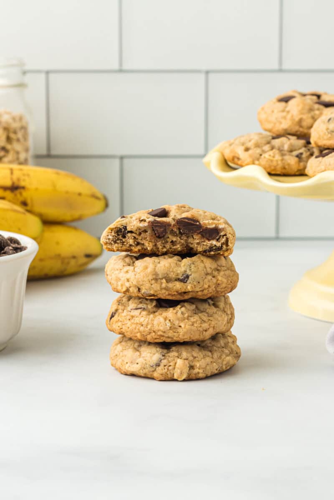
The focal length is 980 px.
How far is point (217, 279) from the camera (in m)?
0.536
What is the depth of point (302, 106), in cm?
64.6
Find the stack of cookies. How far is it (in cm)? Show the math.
Position in the image: (171, 293)
Endpoints: (167, 206), (176, 378)
Apparent span = √((176 - 167)² + (378 - 206)²) = 172 px
Real span ≈ 9.5 cm
Depth = focal length × real span / apparent span = 980 × 9.5 / 172 = 54.1 cm
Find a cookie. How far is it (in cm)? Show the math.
Position in the image: (170, 232)
Endpoints: (103, 232), (234, 232)
Apparent span = 234 - 103 = 131 px
Real span ≈ 7.2 cm
Depth = focal length × real span / apparent span = 980 × 7.2 / 131 = 53.9 cm
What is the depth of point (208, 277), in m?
0.533
